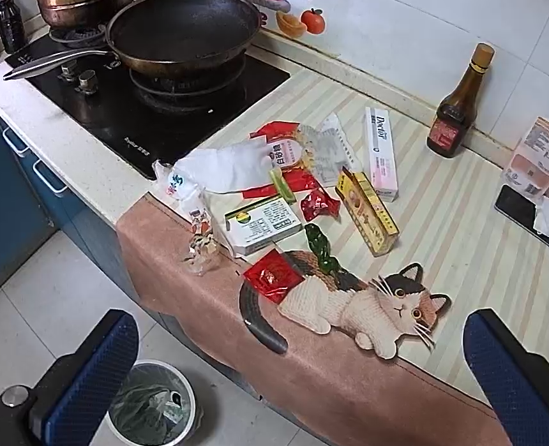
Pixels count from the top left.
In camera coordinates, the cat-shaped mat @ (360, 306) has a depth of 52.7 centimetres.
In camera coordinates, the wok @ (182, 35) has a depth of 74.6 centimetres.
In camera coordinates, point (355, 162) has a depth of 68.9 centimetres.
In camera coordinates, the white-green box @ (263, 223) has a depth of 57.4 centimetres.
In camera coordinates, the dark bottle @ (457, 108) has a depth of 62.8 centimetres.
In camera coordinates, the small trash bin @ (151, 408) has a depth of 104.1 centimetres.
